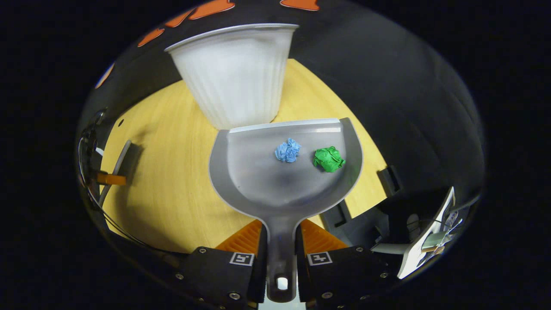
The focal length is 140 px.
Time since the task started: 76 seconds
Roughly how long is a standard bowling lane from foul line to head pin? About 18 metres (60 feet).
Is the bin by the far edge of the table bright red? No, it's white.
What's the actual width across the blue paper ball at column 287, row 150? 1.1 inches.
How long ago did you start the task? 76 seconds ago.
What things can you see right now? A dustpan, two crumpled balls, a white bin, a wooden table and gripper fingers.
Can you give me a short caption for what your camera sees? A gripper holds a scoop carrying two crumpled balls toward a bin on a wooden table.
